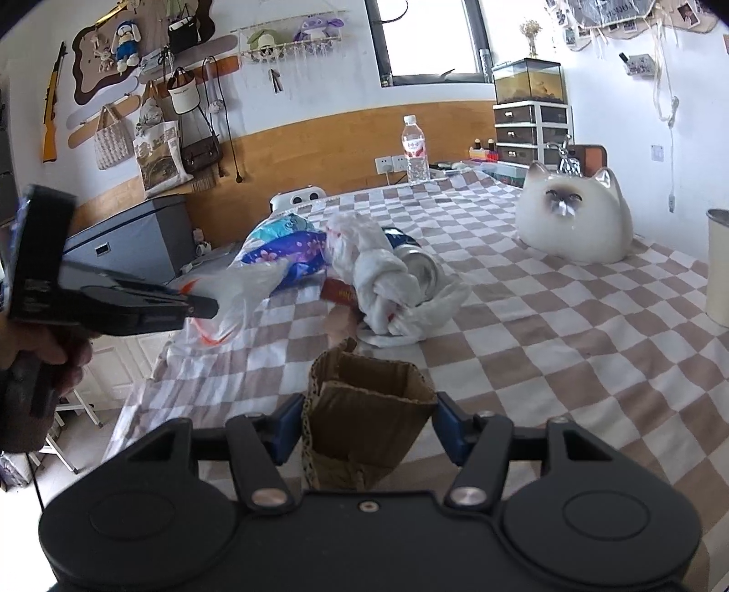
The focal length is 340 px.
Point (x=498, y=135) appears at a camera distance of 1.31 meters.
From the lens, point (x=137, y=207) is about 1.16 meters away.
Of point (x=645, y=330) and point (x=475, y=236), the one sitting further away is point (x=475, y=236).
distance from point (x=645, y=330) to point (x=204, y=183) is roughly 1.78 meters
